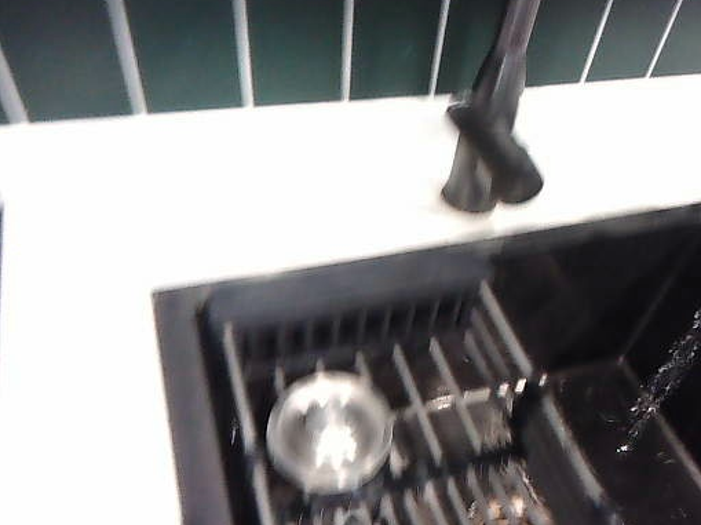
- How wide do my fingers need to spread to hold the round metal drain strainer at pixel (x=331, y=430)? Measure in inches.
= 3.4
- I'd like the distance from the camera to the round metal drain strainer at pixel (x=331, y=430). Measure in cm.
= 43.6
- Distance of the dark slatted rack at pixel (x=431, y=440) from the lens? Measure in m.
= 0.456
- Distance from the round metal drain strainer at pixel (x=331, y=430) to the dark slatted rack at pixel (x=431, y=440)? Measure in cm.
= 7.4
